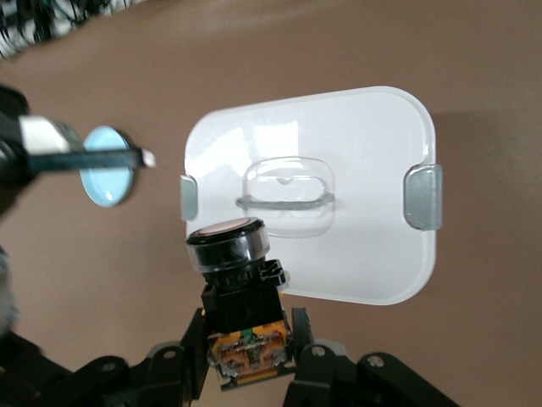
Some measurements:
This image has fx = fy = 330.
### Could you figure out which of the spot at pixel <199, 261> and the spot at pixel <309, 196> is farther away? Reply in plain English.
From the camera's viewpoint, the farther of the spot at pixel <199, 261> and the spot at pixel <309, 196> is the spot at pixel <309, 196>.

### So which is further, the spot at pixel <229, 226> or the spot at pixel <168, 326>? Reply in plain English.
Comparing how far the spot at pixel <229, 226> and the spot at pixel <168, 326> are from the camera, the farther is the spot at pixel <168, 326>.

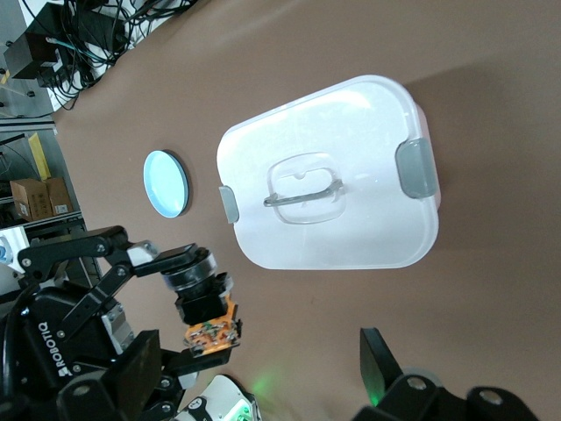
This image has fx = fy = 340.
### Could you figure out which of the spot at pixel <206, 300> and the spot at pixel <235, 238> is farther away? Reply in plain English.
From the camera's viewpoint, the farther of the spot at pixel <206, 300> and the spot at pixel <235, 238> is the spot at pixel <235, 238>.

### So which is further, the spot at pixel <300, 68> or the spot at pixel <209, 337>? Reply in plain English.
Comparing how far the spot at pixel <300, 68> and the spot at pixel <209, 337> are from the camera, the farther is the spot at pixel <300, 68>.

